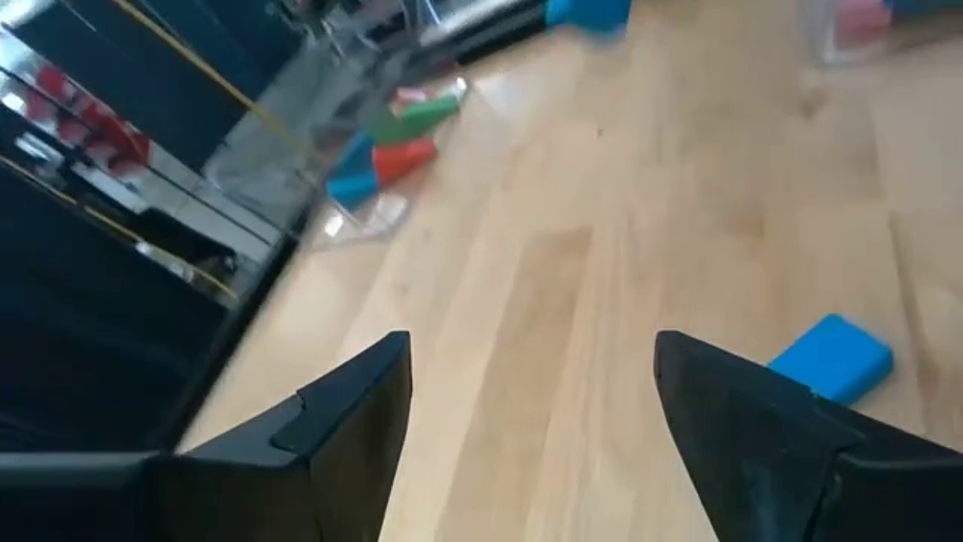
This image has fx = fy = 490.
How far must you still advance to be level with the short blue block at (831, 359)?
[A] 0.059 m
[B] 0.126 m
-> A
how far left-right is the short blue block at (831, 359) relative to the hand
[A] left: 0.115 m
[B] right: 0.115 m
-> B
